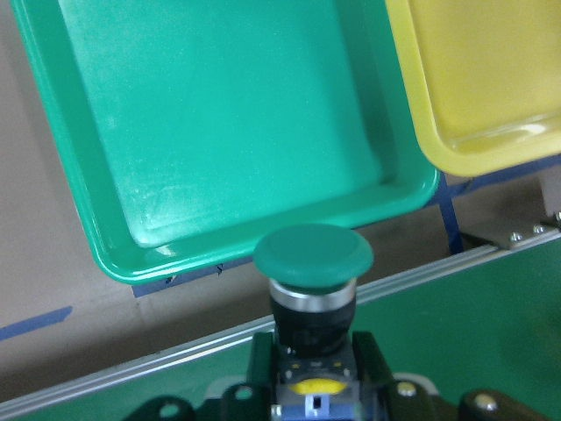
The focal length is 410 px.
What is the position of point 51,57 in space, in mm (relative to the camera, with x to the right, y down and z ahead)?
(-157, -104, 275)

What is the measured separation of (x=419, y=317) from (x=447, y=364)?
0.035m

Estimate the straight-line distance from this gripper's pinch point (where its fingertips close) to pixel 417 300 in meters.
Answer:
0.111

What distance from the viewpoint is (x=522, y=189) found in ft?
1.010

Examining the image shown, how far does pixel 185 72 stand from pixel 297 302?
0.221 m

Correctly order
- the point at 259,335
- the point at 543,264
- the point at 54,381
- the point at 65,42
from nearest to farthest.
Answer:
the point at 259,335, the point at 543,264, the point at 65,42, the point at 54,381

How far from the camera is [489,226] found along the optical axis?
29.7 cm

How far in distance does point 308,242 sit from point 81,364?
267 mm

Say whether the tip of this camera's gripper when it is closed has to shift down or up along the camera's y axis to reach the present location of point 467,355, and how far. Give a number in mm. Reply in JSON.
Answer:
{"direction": "down", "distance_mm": 32}

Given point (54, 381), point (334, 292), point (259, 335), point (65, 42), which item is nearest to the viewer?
point (334, 292)

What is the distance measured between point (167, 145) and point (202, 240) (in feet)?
0.243

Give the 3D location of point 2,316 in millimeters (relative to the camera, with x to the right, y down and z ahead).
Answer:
(-218, 82, 315)

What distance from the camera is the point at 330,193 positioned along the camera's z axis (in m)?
0.304

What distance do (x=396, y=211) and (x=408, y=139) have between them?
0.172 feet

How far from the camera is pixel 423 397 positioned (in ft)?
0.359

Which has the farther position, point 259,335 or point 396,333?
point 396,333

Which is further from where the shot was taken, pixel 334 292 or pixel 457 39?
pixel 457 39

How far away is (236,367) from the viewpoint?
9.81 inches

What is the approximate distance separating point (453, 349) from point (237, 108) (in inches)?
8.49

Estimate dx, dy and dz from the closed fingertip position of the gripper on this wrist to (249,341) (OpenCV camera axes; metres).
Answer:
(-0.032, 0.022, 0.088)

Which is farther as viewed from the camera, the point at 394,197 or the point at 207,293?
the point at 207,293

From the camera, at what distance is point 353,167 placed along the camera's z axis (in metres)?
0.302

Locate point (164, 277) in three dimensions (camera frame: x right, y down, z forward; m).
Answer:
(-0.083, 0.047, 0.288)

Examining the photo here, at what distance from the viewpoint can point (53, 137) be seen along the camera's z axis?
297mm

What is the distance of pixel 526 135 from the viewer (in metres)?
0.283

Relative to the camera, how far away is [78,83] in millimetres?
288

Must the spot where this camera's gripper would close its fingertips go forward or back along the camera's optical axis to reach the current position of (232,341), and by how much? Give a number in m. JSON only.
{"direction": "forward", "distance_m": 0.091}
